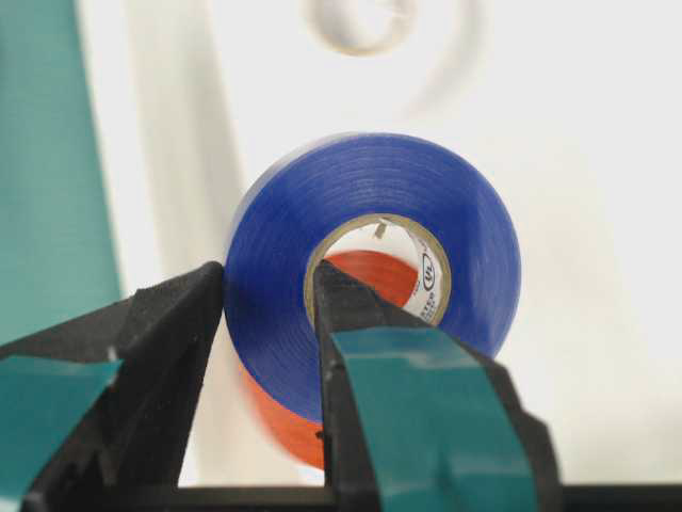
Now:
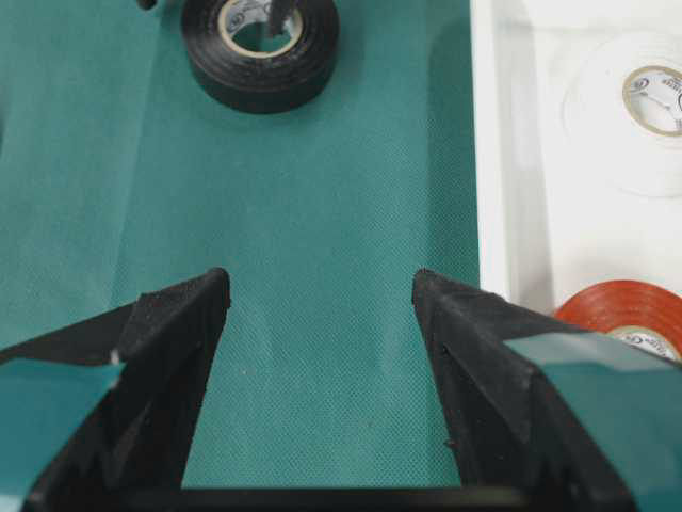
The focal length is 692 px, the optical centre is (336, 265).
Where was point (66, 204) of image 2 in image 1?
out of view
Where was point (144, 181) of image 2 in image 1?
out of view
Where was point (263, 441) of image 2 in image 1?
out of view
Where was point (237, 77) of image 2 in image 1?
out of view
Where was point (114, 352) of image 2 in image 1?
on the gripper
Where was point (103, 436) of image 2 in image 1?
on the gripper
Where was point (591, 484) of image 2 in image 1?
on the gripper
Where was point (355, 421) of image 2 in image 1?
hidden
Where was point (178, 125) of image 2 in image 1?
out of view
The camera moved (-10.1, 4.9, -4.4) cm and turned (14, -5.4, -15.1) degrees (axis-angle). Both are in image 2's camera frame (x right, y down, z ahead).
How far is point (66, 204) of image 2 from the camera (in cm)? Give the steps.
Same point in image 1: out of view, so can't triangulate
Depth ≈ 29.2 cm
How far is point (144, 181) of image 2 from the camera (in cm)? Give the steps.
Same point in image 1: out of view, so can't triangulate
Depth ≈ 29.8 cm
